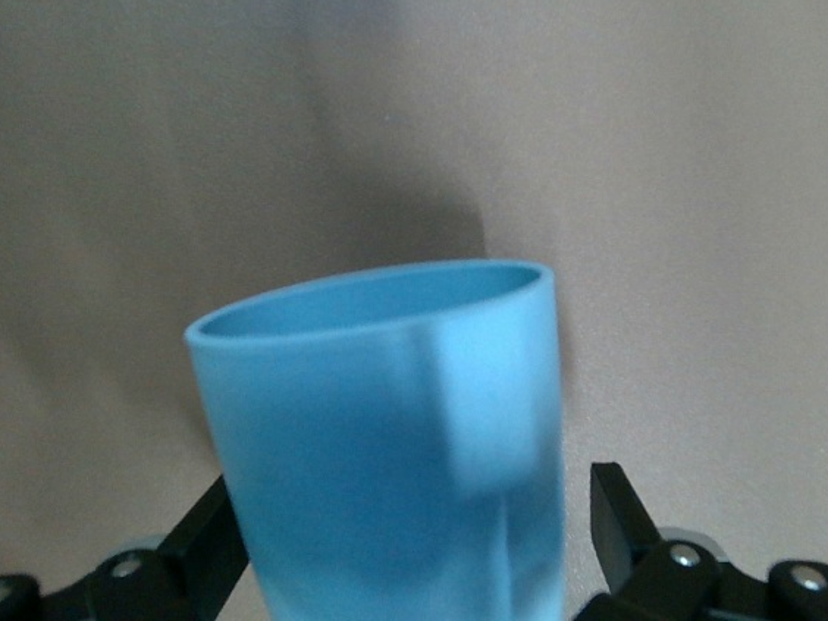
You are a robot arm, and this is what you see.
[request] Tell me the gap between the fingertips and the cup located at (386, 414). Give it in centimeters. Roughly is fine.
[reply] That's about 7 centimeters.
